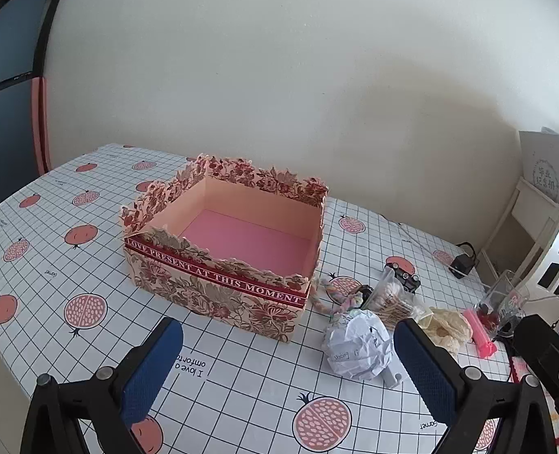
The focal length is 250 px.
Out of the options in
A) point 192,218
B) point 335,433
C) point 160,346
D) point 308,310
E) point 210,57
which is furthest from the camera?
point 210,57

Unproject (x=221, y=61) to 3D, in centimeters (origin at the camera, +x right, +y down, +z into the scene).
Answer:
(-17.1, -48.5, 60.0)

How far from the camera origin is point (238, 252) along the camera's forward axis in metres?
0.400

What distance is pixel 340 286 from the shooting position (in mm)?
383

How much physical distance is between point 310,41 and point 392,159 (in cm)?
38.7

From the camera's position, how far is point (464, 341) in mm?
274

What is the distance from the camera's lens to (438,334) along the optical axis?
0.985 ft

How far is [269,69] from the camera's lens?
22.95 inches

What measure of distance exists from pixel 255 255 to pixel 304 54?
0.528 metres

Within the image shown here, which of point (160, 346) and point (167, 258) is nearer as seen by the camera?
point (160, 346)

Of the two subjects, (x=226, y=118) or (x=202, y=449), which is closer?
(x=202, y=449)

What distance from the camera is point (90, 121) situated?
2.708 feet

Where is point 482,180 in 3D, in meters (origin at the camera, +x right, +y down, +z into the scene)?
(0.577, -0.150, 0.534)

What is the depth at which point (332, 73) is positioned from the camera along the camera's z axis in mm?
547

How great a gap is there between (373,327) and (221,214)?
0.343 m

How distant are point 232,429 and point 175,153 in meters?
0.822

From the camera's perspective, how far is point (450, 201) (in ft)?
1.974
